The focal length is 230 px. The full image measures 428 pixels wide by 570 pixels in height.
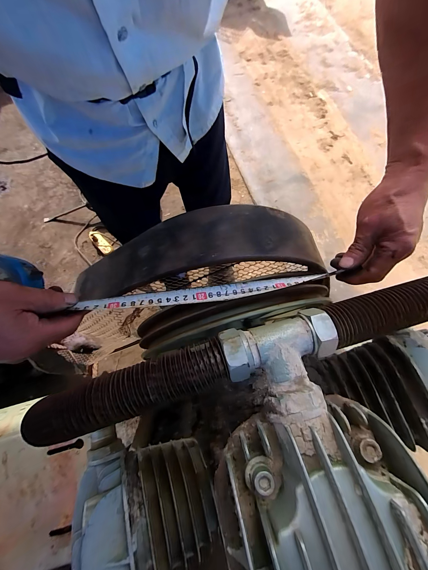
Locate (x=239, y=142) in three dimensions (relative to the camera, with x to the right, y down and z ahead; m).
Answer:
(0.150, -0.849, 1.372)

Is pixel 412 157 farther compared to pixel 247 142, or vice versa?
pixel 247 142

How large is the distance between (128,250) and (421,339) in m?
0.432

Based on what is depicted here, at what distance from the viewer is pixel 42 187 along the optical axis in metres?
1.334

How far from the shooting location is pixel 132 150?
0.456m

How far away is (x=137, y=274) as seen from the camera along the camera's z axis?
30.0cm

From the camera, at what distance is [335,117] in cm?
149.3

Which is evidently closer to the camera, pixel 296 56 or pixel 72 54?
pixel 72 54

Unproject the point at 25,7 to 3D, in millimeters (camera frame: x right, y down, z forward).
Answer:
(-140, -207, 172)

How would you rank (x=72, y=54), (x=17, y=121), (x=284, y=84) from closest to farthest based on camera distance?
1. (x=72, y=54)
2. (x=17, y=121)
3. (x=284, y=84)

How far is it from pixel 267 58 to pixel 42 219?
188.9 centimetres

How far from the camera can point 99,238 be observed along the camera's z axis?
120.0cm

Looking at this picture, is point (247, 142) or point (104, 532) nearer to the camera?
point (104, 532)

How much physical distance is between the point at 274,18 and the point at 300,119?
3.490 feet

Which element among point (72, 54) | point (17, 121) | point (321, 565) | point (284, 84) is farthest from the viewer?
point (284, 84)

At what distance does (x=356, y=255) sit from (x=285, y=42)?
233.1 cm

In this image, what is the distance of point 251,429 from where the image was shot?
0.193 meters

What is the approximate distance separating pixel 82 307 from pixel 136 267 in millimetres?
81

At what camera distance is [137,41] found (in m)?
0.228

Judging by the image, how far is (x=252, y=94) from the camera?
1527mm

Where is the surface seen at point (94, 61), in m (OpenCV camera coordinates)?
(-0.118, -0.220, 0.228)

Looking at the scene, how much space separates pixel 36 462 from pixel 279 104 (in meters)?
2.083

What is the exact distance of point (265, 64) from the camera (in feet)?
5.423
